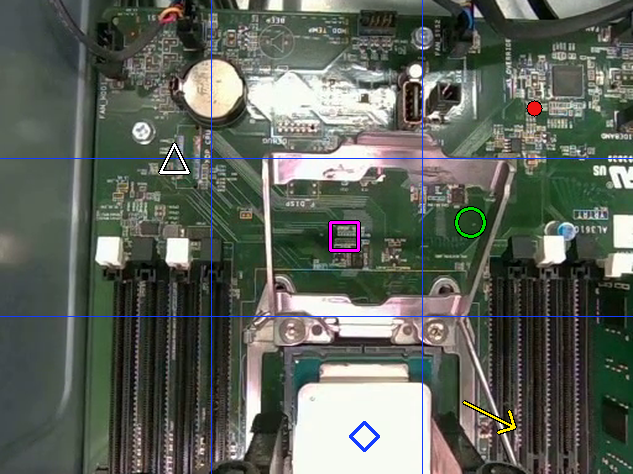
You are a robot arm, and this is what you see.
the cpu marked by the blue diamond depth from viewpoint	15 centimeters
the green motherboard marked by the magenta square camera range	17 centimeters
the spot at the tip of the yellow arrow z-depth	16 centimeters
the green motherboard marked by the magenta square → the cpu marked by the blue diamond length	6 centimeters
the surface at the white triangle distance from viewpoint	17 centimeters
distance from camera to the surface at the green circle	17 centimeters
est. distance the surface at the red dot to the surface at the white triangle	13 centimeters
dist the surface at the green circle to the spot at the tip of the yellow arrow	7 centimeters
